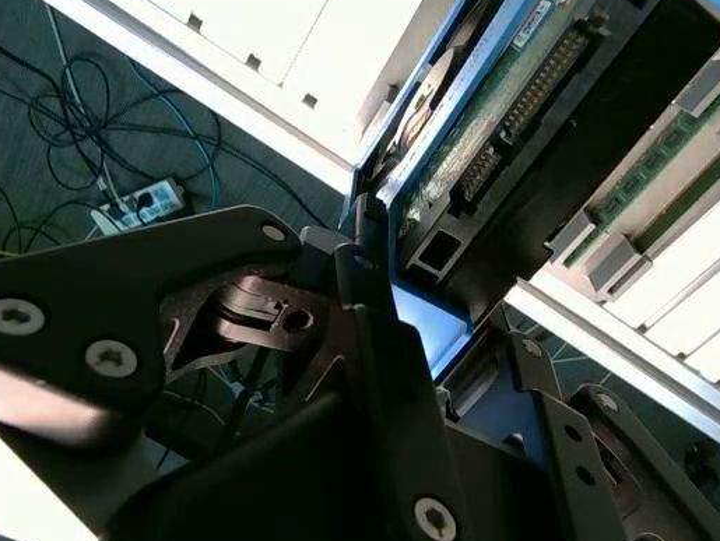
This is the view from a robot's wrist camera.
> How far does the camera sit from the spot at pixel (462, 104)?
15 cm.
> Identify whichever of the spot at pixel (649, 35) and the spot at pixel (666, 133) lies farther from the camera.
The spot at pixel (666, 133).
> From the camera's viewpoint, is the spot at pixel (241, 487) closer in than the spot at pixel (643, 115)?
Yes.
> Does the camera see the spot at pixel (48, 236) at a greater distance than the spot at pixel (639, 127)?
Yes.
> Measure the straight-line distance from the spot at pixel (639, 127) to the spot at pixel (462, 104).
5 cm.
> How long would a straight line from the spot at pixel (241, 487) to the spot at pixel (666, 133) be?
33 cm.
